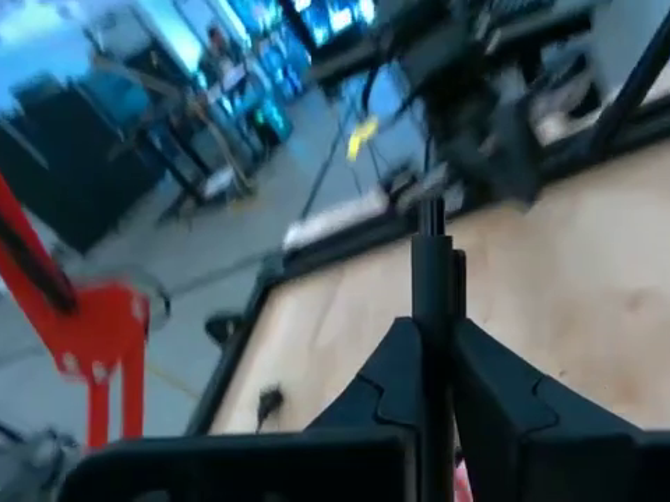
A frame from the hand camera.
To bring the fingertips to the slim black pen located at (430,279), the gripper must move 0.1 inches to the left, 0.6 inches up and 0.1 inches back.
